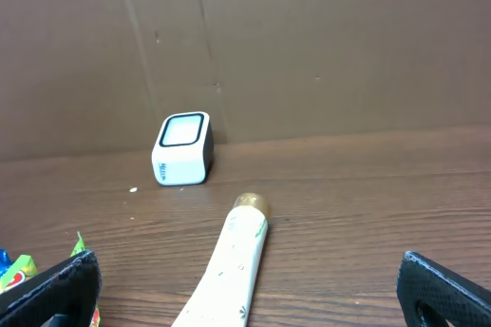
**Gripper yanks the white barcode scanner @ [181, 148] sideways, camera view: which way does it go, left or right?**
right

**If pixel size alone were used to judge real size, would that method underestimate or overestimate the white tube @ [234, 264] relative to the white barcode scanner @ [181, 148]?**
overestimate

